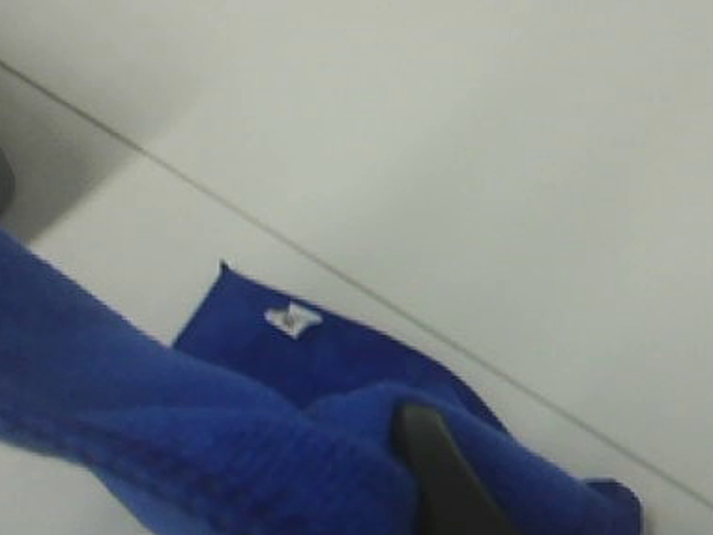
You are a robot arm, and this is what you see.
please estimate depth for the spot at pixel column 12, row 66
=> approximately 29.7 inches
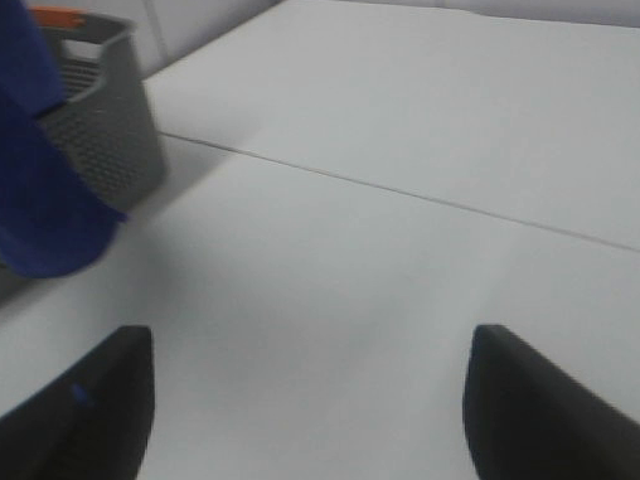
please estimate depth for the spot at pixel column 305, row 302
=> approximately 19.7 inches
